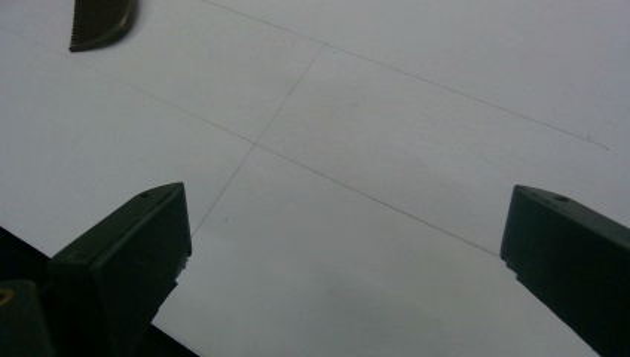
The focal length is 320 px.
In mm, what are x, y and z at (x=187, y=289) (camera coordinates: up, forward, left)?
(-57, 164, 64)

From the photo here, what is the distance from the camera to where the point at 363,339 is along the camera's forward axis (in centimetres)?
15.3

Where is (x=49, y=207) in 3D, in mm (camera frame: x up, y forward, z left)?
(-17, 184, 152)

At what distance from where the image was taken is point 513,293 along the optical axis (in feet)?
0.524

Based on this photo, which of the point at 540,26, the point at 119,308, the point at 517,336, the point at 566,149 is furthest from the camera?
the point at 540,26

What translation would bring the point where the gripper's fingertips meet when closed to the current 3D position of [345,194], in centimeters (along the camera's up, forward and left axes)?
(-0.3, 7.1, -0.9)

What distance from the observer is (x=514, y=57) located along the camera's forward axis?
22.4 cm

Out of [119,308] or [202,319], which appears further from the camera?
[202,319]

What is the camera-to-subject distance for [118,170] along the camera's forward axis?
0.632 ft

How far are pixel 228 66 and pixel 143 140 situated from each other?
0.248 ft

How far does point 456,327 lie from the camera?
15.4cm

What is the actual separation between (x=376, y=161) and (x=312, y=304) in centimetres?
8.8

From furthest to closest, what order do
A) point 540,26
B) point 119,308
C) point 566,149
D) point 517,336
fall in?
point 540,26, point 566,149, point 517,336, point 119,308

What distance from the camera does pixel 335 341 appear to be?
15.3 cm

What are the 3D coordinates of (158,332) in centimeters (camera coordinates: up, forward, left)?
(-7.5, 15.6, 7.6)

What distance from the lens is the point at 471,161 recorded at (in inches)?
7.51

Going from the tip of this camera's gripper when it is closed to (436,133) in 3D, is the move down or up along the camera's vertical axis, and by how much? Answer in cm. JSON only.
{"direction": "up", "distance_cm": 3.4}

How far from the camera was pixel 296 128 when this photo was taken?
202 mm

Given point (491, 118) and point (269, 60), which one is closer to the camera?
point (491, 118)

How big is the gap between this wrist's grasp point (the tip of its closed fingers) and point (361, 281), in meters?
0.071

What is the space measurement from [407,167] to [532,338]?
0.103 m

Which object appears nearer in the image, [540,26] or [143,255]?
[143,255]

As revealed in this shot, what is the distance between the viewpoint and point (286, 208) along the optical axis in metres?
0.181

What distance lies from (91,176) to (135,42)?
0.108 meters

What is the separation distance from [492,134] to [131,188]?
0.219 m

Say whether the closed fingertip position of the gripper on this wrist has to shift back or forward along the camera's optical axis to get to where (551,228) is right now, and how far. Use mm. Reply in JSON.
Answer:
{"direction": "back", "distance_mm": 38}

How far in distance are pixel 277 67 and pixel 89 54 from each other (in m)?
0.137
